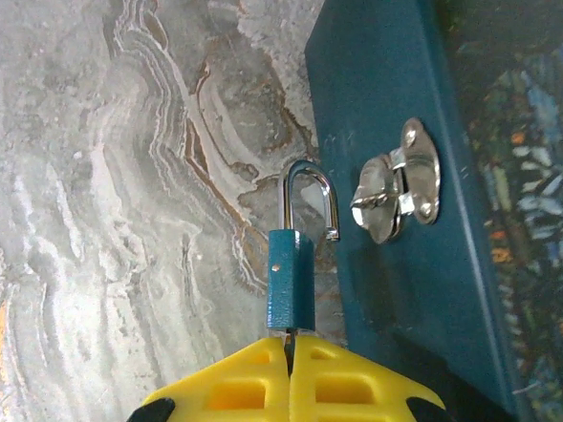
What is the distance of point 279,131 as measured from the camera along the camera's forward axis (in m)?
0.14

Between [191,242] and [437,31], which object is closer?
[437,31]

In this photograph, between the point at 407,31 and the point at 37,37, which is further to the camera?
the point at 37,37

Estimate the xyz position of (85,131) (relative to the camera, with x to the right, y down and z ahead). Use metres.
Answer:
(-0.067, -0.027, 0.128)

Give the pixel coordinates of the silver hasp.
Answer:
(399, 191)

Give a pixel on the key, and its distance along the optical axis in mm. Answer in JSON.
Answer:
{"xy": [289, 341], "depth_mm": 88}

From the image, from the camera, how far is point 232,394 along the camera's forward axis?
0.238 feet

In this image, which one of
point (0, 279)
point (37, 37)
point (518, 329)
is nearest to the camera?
point (518, 329)

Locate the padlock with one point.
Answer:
(291, 287)

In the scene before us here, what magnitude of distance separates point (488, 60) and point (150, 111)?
10.7 centimetres

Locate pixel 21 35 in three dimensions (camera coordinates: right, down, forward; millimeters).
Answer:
(-91, -61, 131)

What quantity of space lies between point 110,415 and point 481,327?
10.5 centimetres

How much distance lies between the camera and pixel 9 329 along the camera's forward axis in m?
0.11

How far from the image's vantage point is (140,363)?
4.51 inches

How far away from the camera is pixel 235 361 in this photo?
7.8 centimetres

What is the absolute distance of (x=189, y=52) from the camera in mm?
143

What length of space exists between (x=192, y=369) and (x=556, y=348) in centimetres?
9.7

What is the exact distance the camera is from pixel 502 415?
0.196 feet

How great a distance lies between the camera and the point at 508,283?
6.3 cm

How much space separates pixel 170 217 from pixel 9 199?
0.163 feet
